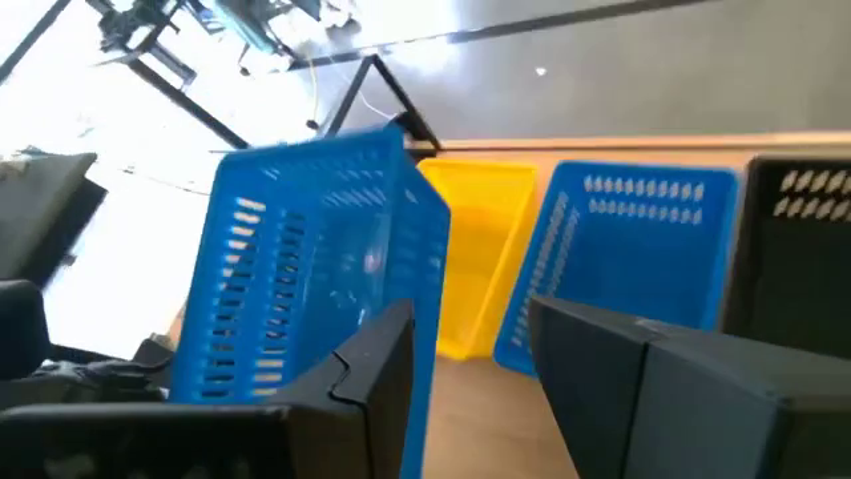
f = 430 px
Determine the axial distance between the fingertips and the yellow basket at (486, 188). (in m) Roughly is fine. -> ~0.30 metres
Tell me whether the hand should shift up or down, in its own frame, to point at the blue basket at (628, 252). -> down
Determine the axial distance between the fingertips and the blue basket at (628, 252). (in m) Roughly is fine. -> ~0.22 metres
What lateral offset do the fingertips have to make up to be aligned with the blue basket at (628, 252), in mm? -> right: 140 millimetres
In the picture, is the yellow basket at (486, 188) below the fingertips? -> no
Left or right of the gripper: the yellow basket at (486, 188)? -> right
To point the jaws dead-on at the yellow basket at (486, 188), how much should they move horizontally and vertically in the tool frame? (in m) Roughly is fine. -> right: 0.04 metres, down: 0.04 metres
